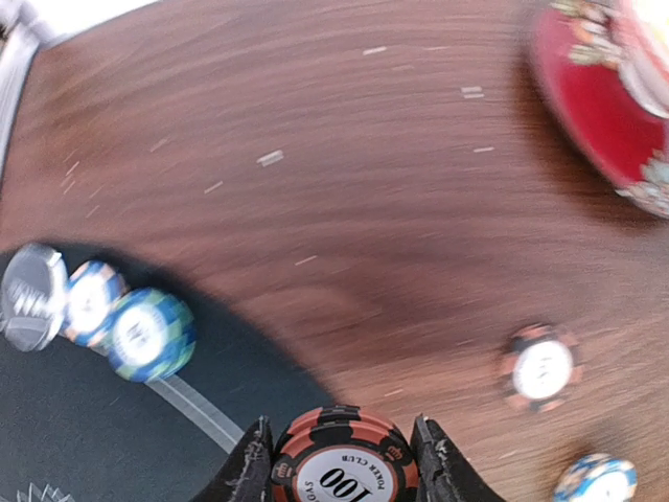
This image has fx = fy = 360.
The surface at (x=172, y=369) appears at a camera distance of 14.2 cm.
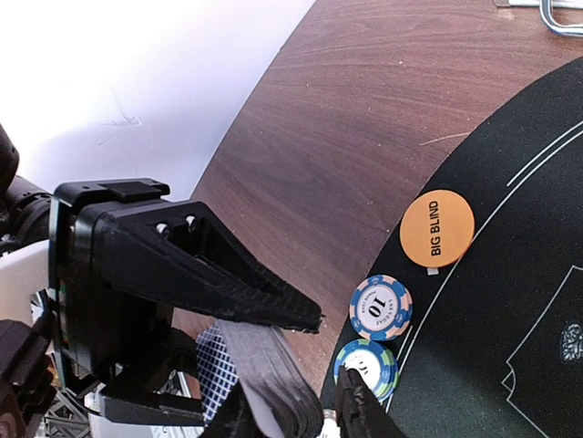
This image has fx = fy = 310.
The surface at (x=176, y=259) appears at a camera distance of 8.9 cm.
